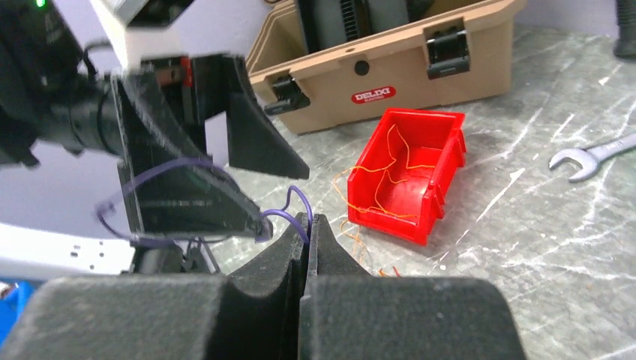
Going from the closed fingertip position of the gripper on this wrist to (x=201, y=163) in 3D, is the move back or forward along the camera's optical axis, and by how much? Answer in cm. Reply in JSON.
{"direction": "forward", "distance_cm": 4.2}

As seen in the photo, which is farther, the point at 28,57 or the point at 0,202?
the point at 0,202

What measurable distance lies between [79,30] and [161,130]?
52.0 centimetres

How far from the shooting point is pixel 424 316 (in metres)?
0.031

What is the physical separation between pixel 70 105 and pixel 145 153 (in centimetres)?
9.3

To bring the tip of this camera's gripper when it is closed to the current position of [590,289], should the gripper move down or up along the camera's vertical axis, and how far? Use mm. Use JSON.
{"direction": "down", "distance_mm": 97}

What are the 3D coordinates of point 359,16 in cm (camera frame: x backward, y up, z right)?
(-60.0, 29.9, 6.6)

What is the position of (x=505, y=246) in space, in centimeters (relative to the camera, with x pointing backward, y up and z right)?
(-39.6, -8.3, 22.3)

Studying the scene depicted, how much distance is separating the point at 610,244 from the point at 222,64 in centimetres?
43.7

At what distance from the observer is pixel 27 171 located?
0.572 meters

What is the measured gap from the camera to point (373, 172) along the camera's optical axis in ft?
1.604

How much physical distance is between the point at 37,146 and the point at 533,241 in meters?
0.787

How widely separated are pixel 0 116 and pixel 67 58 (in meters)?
0.061

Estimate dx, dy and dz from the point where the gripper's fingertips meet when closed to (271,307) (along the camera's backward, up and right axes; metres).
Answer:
(0.105, 0.001, -0.001)

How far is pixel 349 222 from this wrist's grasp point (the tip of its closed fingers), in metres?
0.372

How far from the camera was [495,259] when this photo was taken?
15.46 inches

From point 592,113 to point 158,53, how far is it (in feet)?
1.737

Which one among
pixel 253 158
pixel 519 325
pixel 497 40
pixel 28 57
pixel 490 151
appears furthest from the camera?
pixel 490 151

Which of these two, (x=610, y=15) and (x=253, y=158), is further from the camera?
(x=610, y=15)

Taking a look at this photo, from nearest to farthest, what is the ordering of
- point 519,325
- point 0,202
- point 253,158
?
point 253,158 < point 519,325 < point 0,202

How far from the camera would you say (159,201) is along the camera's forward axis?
0.657 ft

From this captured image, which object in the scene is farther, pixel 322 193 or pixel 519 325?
pixel 322 193

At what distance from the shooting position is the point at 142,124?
18.1 centimetres

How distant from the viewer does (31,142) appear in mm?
247

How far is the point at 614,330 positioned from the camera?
311mm

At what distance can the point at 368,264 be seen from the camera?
0.461 m

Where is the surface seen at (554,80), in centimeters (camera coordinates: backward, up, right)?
(-49.7, 15.1, 35.6)
